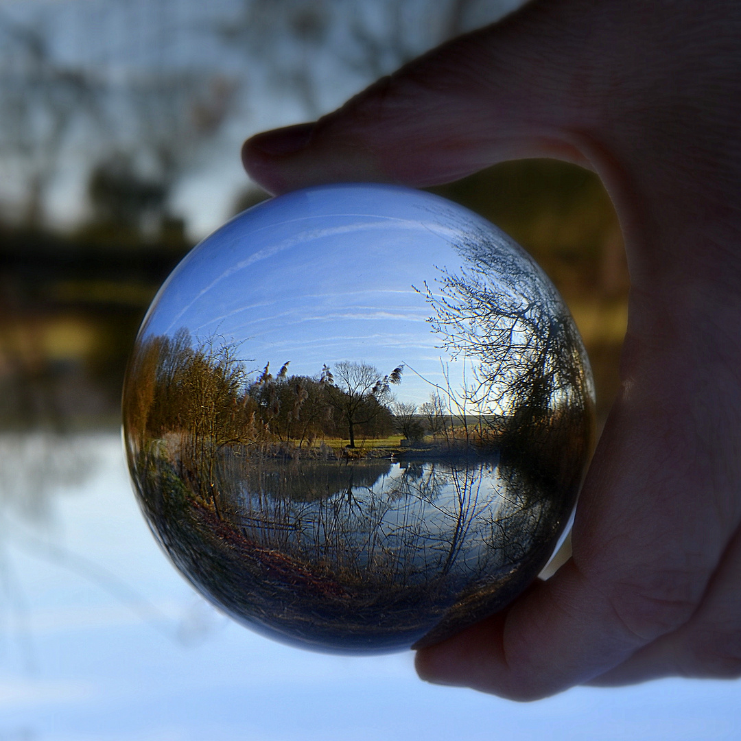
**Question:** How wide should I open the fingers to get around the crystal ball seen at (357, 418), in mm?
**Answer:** 79 mm

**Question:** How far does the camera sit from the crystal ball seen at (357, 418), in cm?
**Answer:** 18.0 cm

